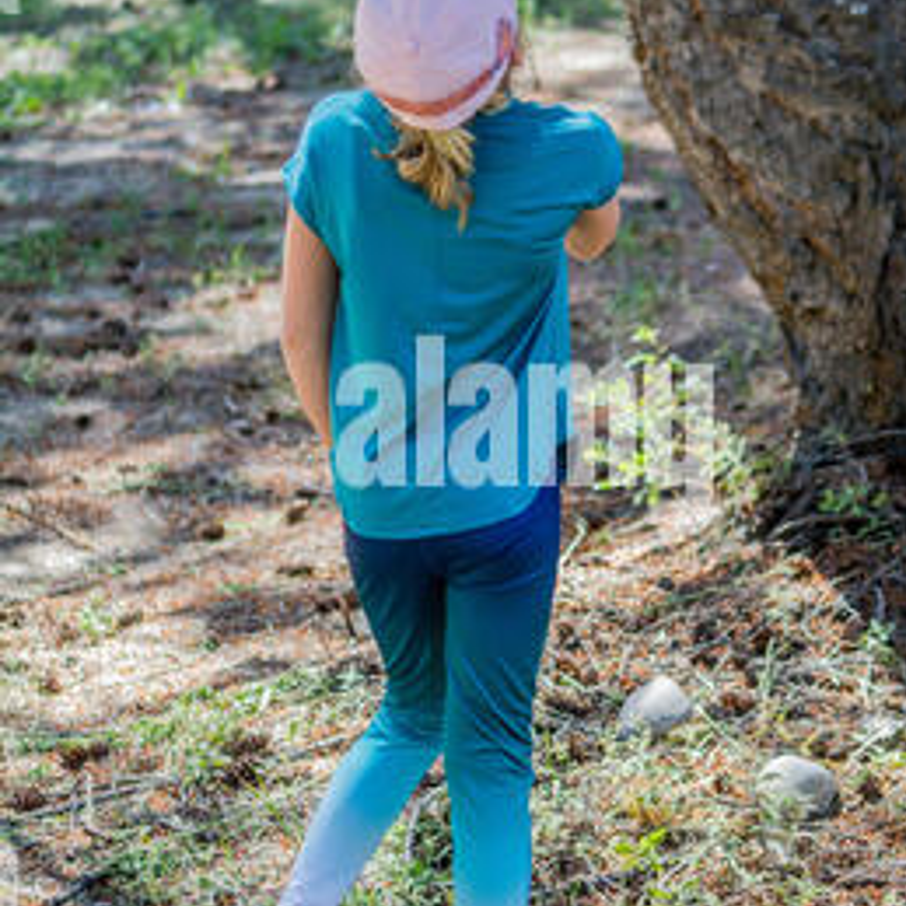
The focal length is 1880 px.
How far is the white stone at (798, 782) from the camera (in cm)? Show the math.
Opposite edges: (756, 787), (839, 788)
True size ≈ 15.3 cm
Apparent size = √((839 - 756)² + (788 - 787)²) = 83 px
Depth = focal length × true size / apparent size = 1880 × 15.3 / 83 = 346.6 cm
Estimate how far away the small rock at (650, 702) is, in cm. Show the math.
Opposite edges: (620, 712), (691, 712)
True size ≈ 14.3 cm
Apparent size = 691 - 620 = 71 px
Depth = focal length × true size / apparent size = 1880 × 14.3 / 71 = 378.6 cm
